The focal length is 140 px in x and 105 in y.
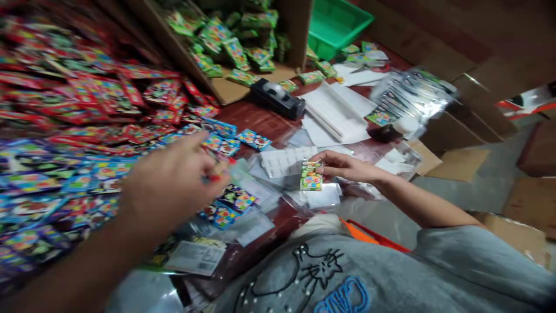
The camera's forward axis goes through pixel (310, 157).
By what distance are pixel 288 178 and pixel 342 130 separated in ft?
0.866

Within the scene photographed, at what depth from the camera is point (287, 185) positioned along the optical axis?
35.3 centimetres

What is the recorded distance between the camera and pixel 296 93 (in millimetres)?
463

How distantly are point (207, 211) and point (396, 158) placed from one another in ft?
3.065

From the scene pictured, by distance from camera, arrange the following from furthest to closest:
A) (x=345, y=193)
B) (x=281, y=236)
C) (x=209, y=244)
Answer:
(x=345, y=193)
(x=281, y=236)
(x=209, y=244)

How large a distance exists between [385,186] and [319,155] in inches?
6.05

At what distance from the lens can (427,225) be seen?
0.272 meters

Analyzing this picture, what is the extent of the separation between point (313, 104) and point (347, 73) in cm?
23.9

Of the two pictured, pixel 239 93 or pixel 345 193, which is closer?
pixel 239 93

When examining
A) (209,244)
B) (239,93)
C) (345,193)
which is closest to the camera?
(209,244)

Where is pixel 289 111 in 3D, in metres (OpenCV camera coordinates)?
(-0.059, -0.173, 0.393)

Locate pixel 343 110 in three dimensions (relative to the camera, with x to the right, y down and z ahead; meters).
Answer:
(0.108, -0.206, 0.458)

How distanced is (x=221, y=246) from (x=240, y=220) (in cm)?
6.3

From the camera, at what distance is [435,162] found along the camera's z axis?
1.057 metres

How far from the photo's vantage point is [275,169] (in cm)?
34.5

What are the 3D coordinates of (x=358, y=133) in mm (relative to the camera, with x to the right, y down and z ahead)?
(154, -105, 450)

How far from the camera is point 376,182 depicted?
0.909 ft

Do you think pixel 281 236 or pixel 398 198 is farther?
pixel 281 236

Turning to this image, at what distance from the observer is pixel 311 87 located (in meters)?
0.482

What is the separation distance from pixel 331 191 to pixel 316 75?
49.6cm

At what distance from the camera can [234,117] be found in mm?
408

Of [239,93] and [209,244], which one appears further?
[239,93]

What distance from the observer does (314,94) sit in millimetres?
470
